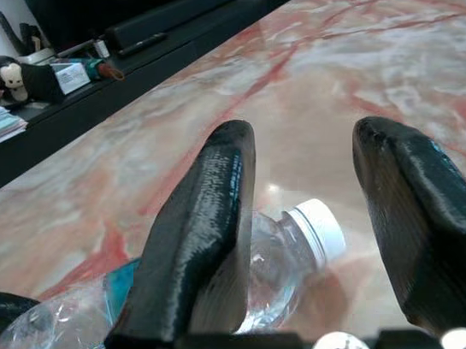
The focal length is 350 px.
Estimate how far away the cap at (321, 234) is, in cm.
14.8
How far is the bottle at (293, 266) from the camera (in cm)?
15.1
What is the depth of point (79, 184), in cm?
29.0
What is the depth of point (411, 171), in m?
0.065
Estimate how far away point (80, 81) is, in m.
0.947
